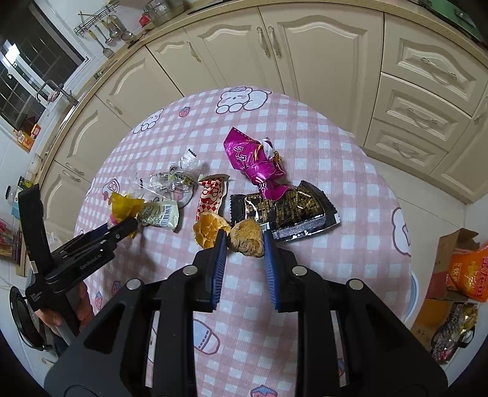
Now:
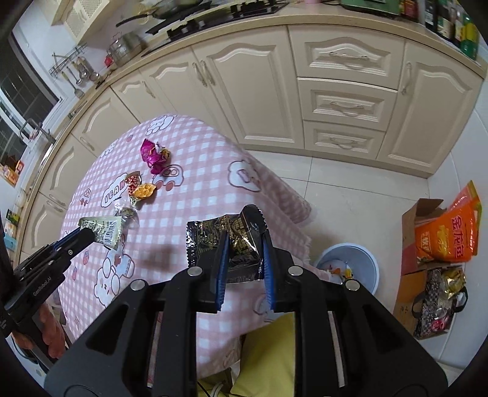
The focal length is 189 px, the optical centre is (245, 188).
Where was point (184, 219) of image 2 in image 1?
hidden
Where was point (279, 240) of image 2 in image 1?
[389, 292]
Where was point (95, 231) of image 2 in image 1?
moved
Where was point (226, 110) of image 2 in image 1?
[287, 87]
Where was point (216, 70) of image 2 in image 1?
[285, 41]
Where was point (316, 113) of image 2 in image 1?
[389, 114]
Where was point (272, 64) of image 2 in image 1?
[356, 50]
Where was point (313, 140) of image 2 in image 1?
[375, 140]
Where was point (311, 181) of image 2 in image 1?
hidden
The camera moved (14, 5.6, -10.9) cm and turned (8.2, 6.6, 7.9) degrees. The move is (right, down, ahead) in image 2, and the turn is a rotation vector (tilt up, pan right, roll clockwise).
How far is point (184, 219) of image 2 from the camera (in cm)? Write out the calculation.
In image 1: hidden, so can't triangulate
Depth ≈ 22.8 cm
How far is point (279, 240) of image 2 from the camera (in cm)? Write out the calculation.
In image 1: (389, 292)
Lens distortion: too large to triangulate
Depth ≈ 27.8 cm
